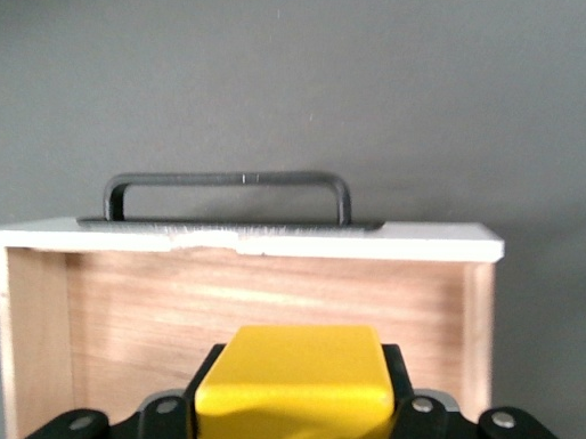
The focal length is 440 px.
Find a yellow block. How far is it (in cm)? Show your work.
Pixel: (295, 398)
Edges: (196, 407), (392, 407)
Apparent size = 392 - 196 = 196 px
Actual size ≈ 4.7 cm
Depth = focal length * actual size / apparent size = 440 * 4.7 / 196 = 10.6 cm
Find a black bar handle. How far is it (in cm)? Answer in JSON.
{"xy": [115, 187], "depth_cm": 28.3}
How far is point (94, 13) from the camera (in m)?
0.413
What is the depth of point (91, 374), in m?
0.342
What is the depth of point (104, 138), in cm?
43.0
